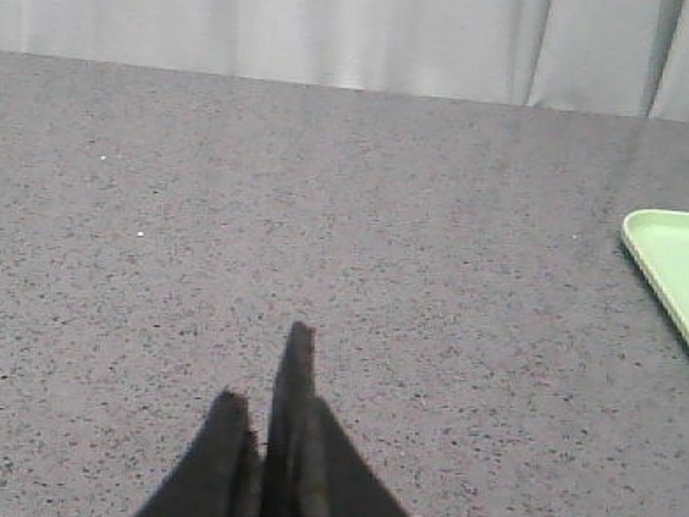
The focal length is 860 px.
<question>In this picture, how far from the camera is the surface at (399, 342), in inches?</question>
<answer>17.9</answer>
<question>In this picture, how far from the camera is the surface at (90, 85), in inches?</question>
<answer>27.4</answer>
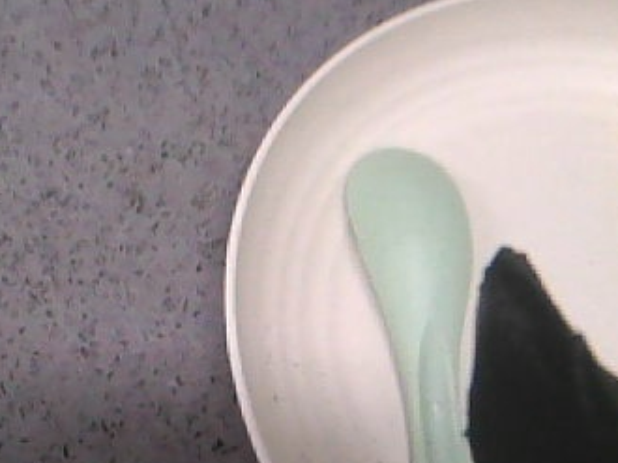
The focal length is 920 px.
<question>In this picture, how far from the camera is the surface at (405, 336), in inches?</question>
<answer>10.7</answer>
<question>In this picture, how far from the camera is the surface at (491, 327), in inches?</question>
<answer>4.4</answer>
